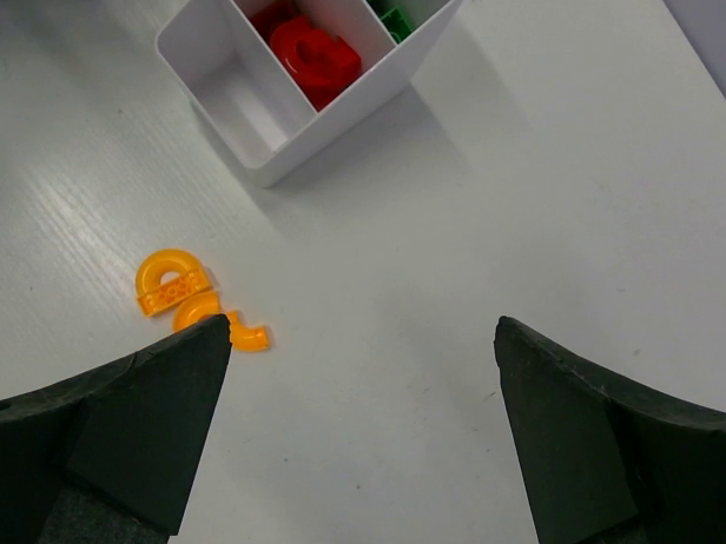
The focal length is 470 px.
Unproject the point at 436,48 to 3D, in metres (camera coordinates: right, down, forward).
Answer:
(0.057, -0.174, 0.356)

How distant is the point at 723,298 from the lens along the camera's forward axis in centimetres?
38.8

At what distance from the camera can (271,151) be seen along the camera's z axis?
0.337 metres

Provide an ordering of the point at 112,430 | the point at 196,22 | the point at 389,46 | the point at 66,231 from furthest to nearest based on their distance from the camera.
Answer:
1. the point at 66,231
2. the point at 196,22
3. the point at 389,46
4. the point at 112,430

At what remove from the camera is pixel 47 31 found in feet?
1.049

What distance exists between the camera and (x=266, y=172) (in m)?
0.291

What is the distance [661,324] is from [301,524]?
0.333 m

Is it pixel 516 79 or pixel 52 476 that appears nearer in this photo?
pixel 52 476

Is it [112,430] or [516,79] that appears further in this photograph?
[516,79]

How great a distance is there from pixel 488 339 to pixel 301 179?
0.189 meters

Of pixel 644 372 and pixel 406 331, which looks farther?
pixel 644 372

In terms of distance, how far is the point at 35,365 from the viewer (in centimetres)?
31.9

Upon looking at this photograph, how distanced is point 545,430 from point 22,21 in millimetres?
403

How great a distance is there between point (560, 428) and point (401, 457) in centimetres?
28.0

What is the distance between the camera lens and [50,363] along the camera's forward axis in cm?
32.0

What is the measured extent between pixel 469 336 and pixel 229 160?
0.223 m

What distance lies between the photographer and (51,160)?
320 millimetres

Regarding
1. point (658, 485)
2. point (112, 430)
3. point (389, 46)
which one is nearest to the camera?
point (658, 485)

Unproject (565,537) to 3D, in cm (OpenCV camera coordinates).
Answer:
(4.1, 5.4, 9.2)

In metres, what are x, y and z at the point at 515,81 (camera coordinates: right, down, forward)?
(0.122, -0.152, 0.364)

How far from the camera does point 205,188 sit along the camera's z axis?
13.13 inches

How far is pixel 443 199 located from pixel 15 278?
306 millimetres

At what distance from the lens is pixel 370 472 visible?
349 mm
